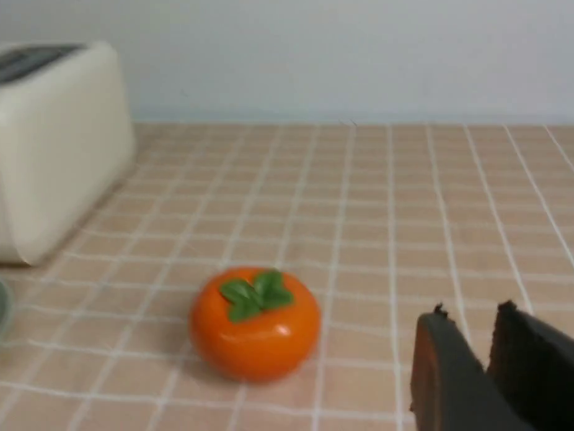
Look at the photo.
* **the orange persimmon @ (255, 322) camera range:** 34 centimetres.
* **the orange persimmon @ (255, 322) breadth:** 8 centimetres.
